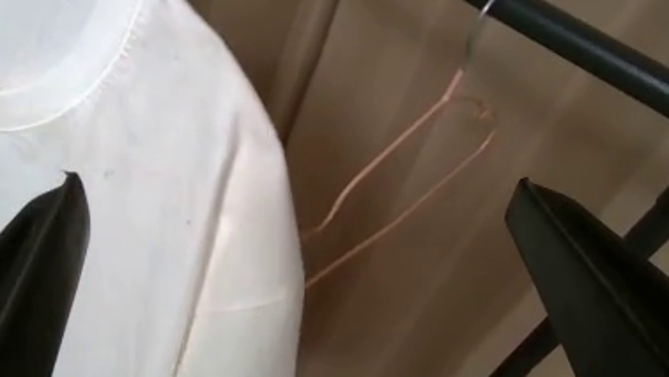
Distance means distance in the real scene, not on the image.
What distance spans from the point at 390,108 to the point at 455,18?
0.499 feet

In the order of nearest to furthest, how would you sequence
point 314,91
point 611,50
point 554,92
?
point 611,50 < point 554,92 < point 314,91

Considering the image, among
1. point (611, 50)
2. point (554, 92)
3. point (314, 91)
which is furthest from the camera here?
point (314, 91)

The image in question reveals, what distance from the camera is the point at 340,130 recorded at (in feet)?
2.860

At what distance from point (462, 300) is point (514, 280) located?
0.307 feet

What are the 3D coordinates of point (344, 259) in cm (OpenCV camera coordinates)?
(1.4, 12.3, 97.2)

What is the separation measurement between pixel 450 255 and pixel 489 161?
160 millimetres

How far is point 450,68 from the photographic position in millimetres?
735

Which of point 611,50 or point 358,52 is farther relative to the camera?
point 358,52

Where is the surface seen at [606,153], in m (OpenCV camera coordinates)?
(0.294, -0.037, 0.663)

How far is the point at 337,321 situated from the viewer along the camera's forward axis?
1.040 m

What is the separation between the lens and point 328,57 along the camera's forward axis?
826 mm

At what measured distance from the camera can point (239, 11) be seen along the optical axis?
2.947 feet

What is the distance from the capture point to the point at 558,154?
696 mm

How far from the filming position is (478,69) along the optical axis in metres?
0.715

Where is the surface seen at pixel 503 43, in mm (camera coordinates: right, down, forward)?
(188, -162, 681)

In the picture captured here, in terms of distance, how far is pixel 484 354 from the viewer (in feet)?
2.790

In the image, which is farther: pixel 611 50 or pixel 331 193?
pixel 331 193

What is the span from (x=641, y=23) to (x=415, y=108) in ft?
0.894

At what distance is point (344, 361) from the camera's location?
3.538 ft

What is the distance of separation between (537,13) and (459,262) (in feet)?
1.730

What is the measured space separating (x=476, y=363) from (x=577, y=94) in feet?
1.376

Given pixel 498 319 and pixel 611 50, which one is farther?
pixel 498 319
